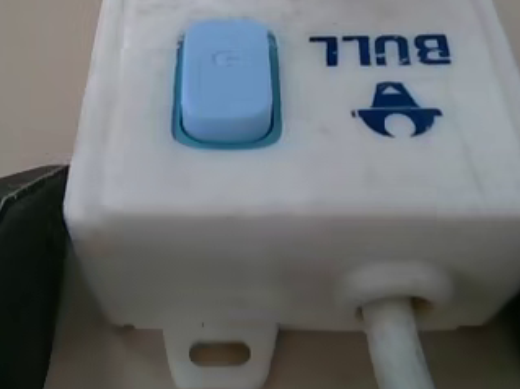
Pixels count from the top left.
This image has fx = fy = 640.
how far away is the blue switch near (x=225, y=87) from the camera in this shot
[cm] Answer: Around 7.8 centimetres.
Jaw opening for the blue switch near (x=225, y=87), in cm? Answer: Around 1.2 centimetres.
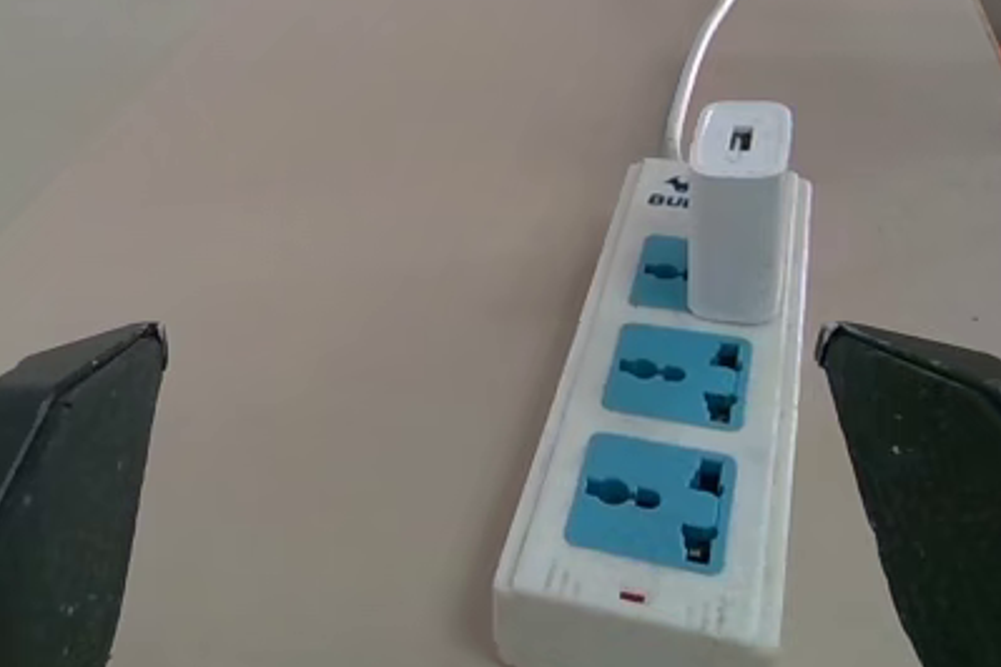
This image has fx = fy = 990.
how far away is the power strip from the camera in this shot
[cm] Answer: Around 19.7 centimetres.
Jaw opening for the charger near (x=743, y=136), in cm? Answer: Around 2.1 centimetres.
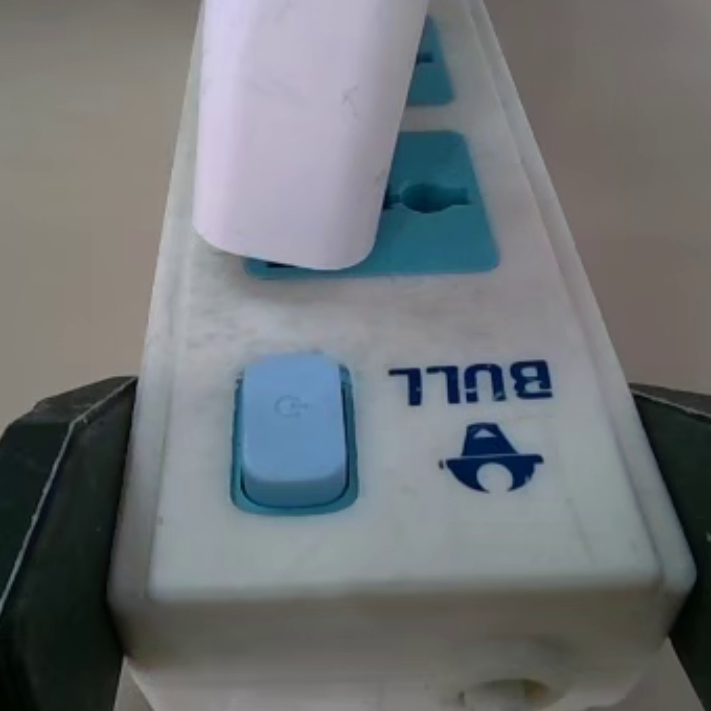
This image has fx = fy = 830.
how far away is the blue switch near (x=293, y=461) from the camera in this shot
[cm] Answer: Around 8.0 centimetres.
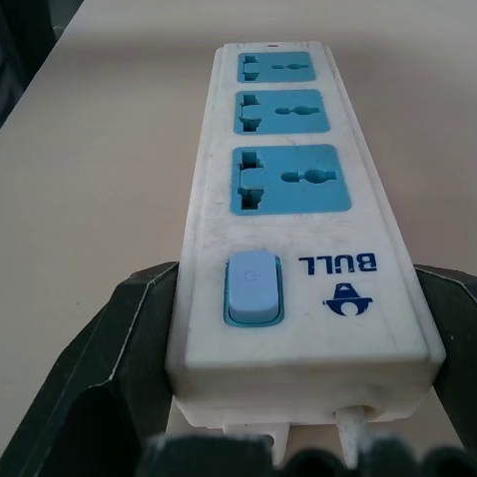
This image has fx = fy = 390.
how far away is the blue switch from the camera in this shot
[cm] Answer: Around 8.0 centimetres.
